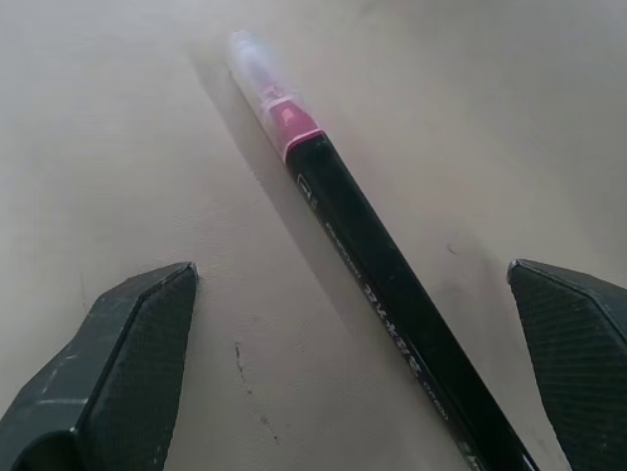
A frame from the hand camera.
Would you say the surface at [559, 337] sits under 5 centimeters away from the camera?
no
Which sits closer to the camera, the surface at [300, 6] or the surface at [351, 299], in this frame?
surface at [351, 299]
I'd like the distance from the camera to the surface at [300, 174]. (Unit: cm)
10.6
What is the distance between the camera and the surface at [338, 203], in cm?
10.3
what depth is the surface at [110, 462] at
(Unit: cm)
6.0
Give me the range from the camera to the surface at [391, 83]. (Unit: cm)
12.5
